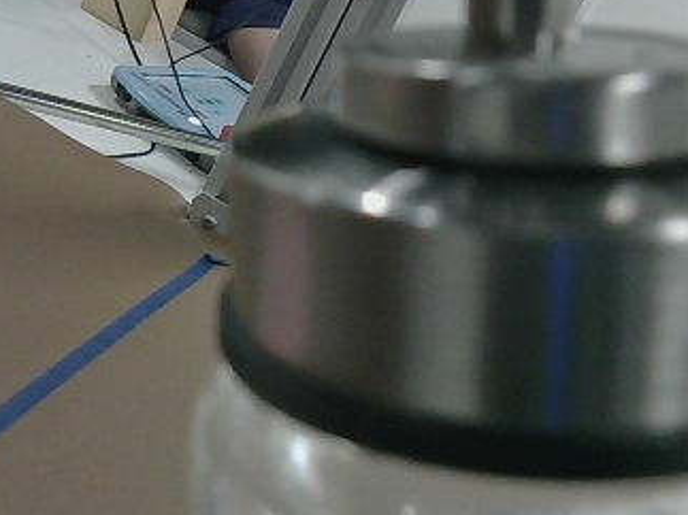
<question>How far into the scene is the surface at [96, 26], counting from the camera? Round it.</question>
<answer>about 125cm</answer>
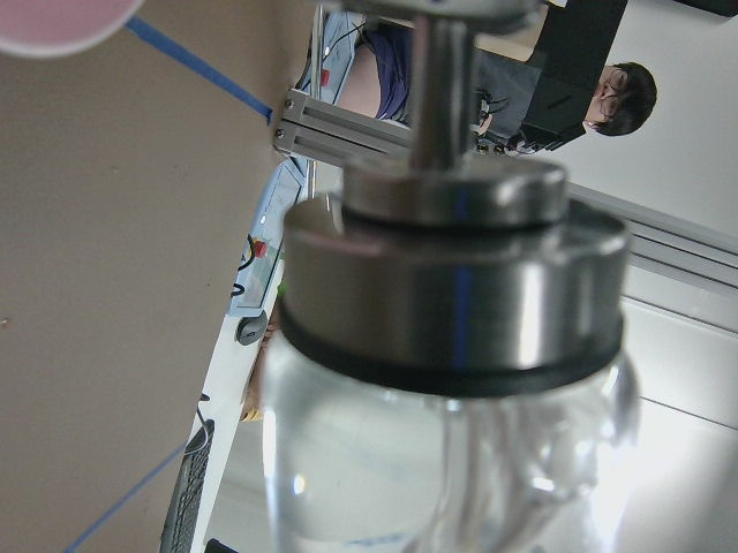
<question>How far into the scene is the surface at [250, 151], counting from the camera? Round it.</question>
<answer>about 53cm</answer>
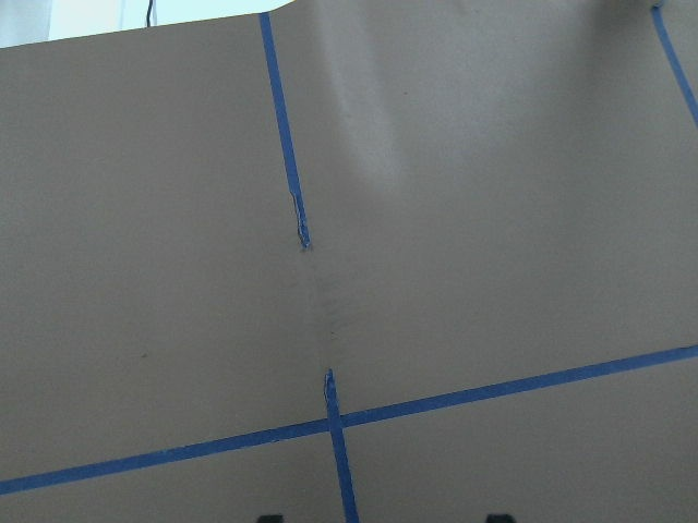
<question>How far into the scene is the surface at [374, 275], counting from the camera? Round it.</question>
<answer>about 44cm</answer>
